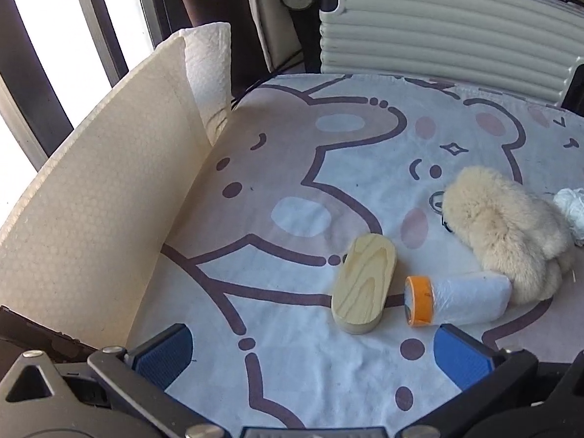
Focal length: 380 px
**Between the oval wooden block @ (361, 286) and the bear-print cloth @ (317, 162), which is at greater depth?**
The bear-print cloth

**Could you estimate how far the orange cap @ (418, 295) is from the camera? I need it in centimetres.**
~27.7 cm

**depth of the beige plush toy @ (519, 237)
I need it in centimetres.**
~27.5 cm

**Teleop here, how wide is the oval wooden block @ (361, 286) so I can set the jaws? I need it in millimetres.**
~43 mm

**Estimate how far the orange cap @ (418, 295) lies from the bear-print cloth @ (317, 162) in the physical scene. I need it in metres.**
~0.204 m

